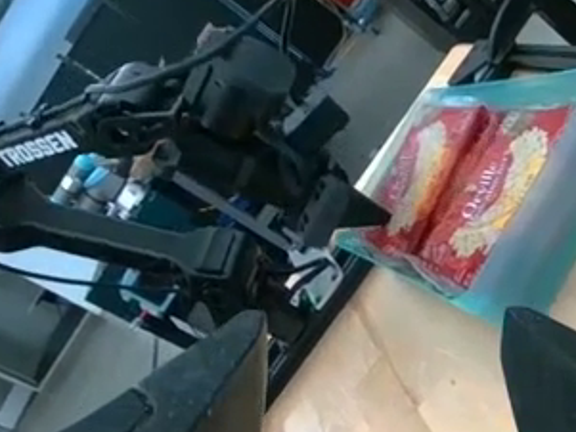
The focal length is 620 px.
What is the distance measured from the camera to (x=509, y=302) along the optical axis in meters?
0.402

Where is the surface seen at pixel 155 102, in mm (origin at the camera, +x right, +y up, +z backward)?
(-106, 92, -510)

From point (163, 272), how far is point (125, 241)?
1.97 inches

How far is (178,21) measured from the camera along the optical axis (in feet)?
13.844

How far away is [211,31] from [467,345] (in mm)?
313

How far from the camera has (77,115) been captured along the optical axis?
1.703 ft

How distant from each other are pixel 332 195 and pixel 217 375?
0.418m

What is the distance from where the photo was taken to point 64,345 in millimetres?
4737

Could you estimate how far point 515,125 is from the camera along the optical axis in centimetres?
48.6

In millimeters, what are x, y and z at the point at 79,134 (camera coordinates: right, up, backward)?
(-172, 67, -525)

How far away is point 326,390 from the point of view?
60.9 cm

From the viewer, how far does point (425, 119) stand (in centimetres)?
58.7

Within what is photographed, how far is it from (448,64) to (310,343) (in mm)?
388

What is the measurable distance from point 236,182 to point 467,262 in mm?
206

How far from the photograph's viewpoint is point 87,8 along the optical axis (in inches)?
169.52

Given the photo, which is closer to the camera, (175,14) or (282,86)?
(282,86)

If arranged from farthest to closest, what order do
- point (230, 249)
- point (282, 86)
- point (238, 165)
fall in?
point (230, 249), point (238, 165), point (282, 86)

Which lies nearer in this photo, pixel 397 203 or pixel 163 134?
pixel 163 134

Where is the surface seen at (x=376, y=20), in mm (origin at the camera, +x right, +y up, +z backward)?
(588, 1296, -4085)

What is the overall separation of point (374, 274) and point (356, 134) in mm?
2605

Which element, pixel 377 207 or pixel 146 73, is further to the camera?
pixel 377 207

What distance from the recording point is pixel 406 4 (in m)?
2.804

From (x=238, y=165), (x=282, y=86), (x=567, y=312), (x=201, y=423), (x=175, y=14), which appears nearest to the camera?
(x=201, y=423)
